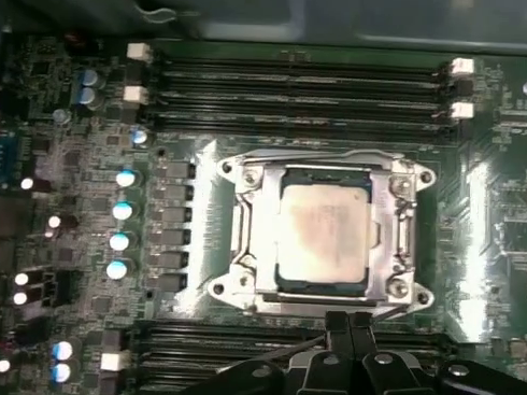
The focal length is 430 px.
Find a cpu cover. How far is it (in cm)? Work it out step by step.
Pixel: (398, 228)
Endpoints: (314, 311), (317, 152)
Apparent size = sqrt((317 - 314)^2 + (311 - 152)^2) = 159 px
True size ≈ 7.3 cm
Depth = focal length * true size / apparent size = 430 * 7.3 / 159 = 19.7 cm
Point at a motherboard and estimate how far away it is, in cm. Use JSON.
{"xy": [517, 228], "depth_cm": 20.1}
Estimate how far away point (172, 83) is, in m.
0.202
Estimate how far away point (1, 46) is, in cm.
20.2
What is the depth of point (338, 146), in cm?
20.3
